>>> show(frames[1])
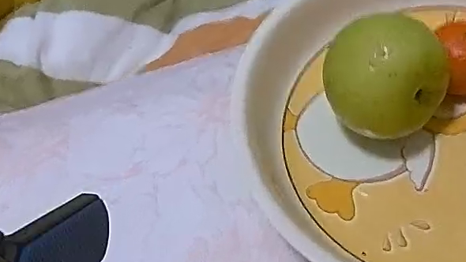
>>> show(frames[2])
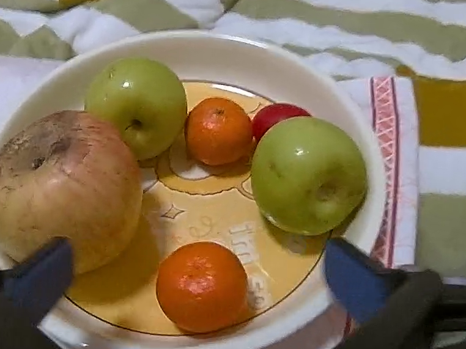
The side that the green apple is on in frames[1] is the right.
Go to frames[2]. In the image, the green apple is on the right.
